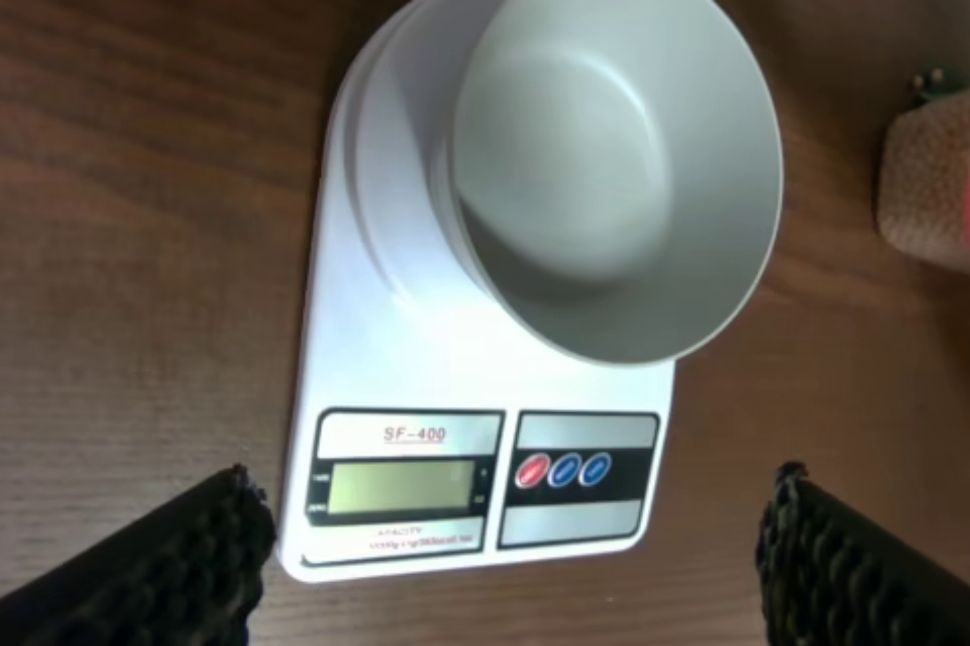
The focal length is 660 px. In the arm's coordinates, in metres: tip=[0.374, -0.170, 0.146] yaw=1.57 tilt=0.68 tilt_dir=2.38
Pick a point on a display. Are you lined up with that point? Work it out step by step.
Display: pixel (374, 485)
Going straight down, the gripper lands at: (315, 392)
Gap right in the picture ≈ 0.021 m
Gap up in the picture ≈ -0.033 m
Picture right, in the arm's axes = (cos(yaw), sin(yaw)) = (cos(1.57), sin(1.57)) = (0.001, 1.000)
Picture up, in the arm's axes = (-sin(yaw), cos(yaw)) = (-1.000, 0.001)
Move = gap right × picture right + gap up × picture up = 0.021 × (0.001, 1.000) + (-0.033) × (-1.000, 0.001) = (0.033, 0.021) m
Target = tip + move = (0.374, -0.170) + (0.033, 0.021) = (0.407, -0.149) m
Distance to move = √(0.033² + 0.021²) = 0.039 m
Lined up (within 0.02 m)? 0.039 ≥ 0.02, so no
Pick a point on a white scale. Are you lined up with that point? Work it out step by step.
White scale: pixel (477, 443)
Going straight down, the gripper lands at: (315, 392)
Gap right in the picture ≈ 0.059 m
Gap up in the picture ≈ -0.022 m
Picture right, in the arm's axes = (cos(yaw), sin(yaw)) = (cos(1.57), sin(1.57)) = (0.001, 1.000)
Picture up, in the arm's axes = (-sin(yaw), cos(yaw)) = (-1.000, 0.001)
Move = gap right × picture right + gap up × picture up = 0.059 × (0.001, 1.000) + (-0.022) × (-1.000, 0.001) = (0.022, 0.059) m
Target = tip + move = (0.374, -0.170) + (0.022, 0.059) = (0.396, -0.111) m
Distance to move = √(0.022² + 0.059²) = 0.063 m
Lined up (within 0.02 m)? 0.063 ≥ 0.02, so no
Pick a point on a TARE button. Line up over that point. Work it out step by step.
TARE button: pixel (566, 465)
Going straight down, the gripper lands at: (315, 392)
Gap right in the picture ≈ 0.098 m
Gap up in the picture ≈ -0.034 m
Picture right, in the arm's axes = (cos(yaw), sin(yaw)) = (cos(1.57), sin(1.57)) = (0.001, 1.000)
Picture up, in the arm's axes = (-sin(yaw), cos(yaw)) = (-1.000, 0.001)
Move = gap right × picture right + gap up × picture up = 0.098 × (0.001, 1.000) + (-0.034) × (-1.000, 0.001) = (0.034, 0.098) m
Target = tip + move = (0.374, -0.170) + (0.034, 0.098) = (0.408, -0.072) m
Distance to move = √(0.034² + 0.098²) = 0.104 m
Lined up before moving (within 0.02 m)? 0.104 ≥ 0.02, so no
